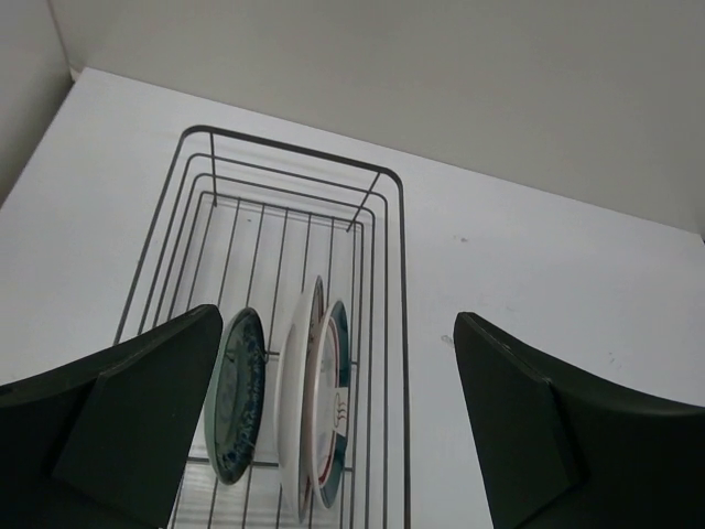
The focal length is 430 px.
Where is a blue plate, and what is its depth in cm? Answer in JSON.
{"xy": [236, 390], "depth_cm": 39.7}
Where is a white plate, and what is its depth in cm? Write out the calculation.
Position in the image: (290, 435)
Edge pixels: (288, 504), (303, 292)
Size in pixels = sqrt((303 - 288)^2 + (504 - 292)^2) = 213 px
Real size ≈ 15.2 cm
Depth = focal length * real size / size in pixels = 430 * 15.2 / 213 = 30.7 cm
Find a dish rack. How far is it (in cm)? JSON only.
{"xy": [258, 215], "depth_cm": 56.1}
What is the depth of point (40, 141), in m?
0.531
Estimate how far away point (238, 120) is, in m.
0.622
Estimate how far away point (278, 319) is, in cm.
50.4
